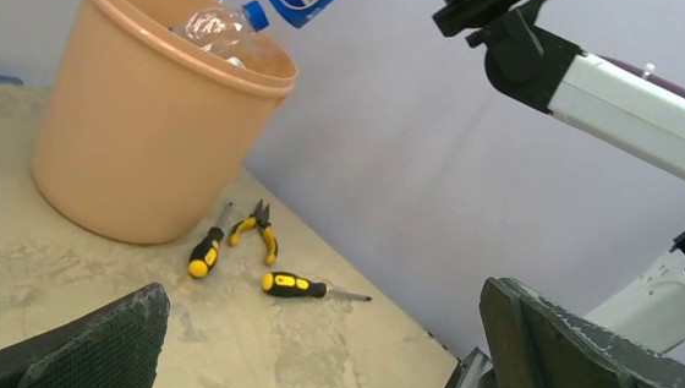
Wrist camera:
Tell me how far into the scene the spot at pixel (196,273) sits, measured from the camera. Use a full sentence. Along the camera's viewing axis, the spot at pixel (196,273) is 0.606 m out.
Could you check if the spot at pixel (251,4) is closer to the camera than 0.4 m? (yes/no) No
How far apart, point to point, are the spot at pixel (196,273) and the spot at pixel (373,142)? Use a full sentence. The actual distance between the spot at pixel (196,273) and the spot at pixel (373,142) is close to 0.386 m.
Find out if the spot at pixel (373,142) is farther than 2 m from the camera
(yes/no) No
Please report the distance between the lens and the spot at pixel (314,321). Use a full sentence. The spot at pixel (314,321) is at a depth of 0.681 m.
